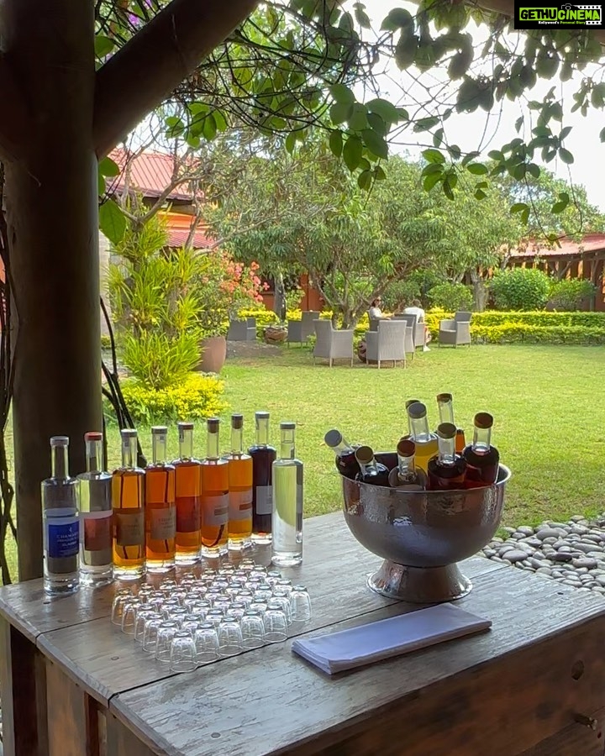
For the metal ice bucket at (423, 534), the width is 1.0ft.
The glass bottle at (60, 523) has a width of 0.2ft.
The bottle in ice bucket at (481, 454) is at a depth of 7.3ft.
